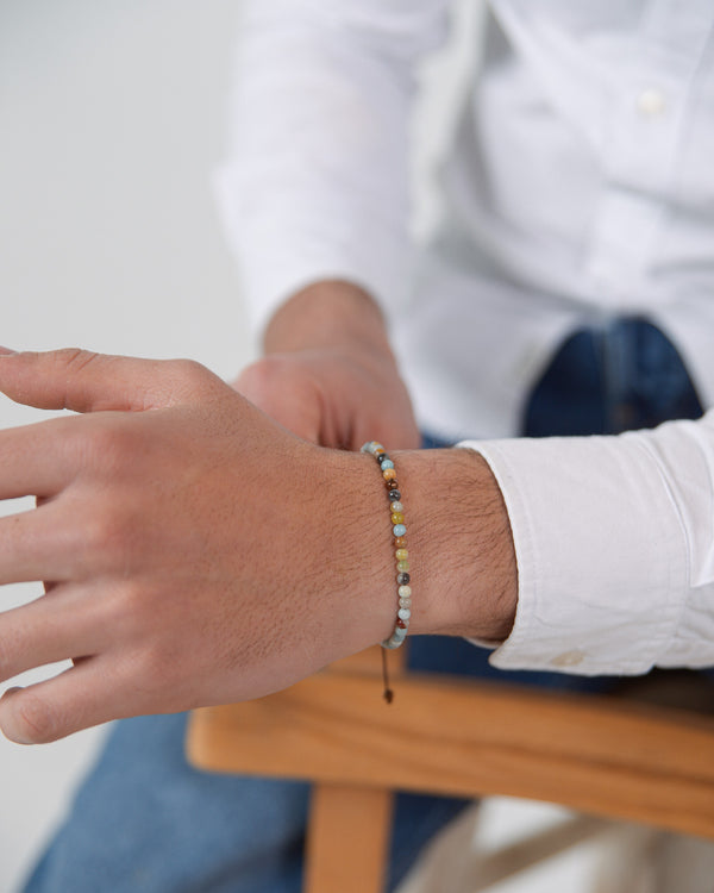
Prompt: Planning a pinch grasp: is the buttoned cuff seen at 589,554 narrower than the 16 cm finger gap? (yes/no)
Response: yes

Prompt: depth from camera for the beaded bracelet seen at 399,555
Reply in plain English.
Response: The range from the camera to the beaded bracelet seen at 399,555 is 40.5 cm.

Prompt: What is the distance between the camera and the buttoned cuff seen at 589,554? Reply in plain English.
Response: By my estimate, the buttoned cuff seen at 589,554 is 42.6 cm from the camera.

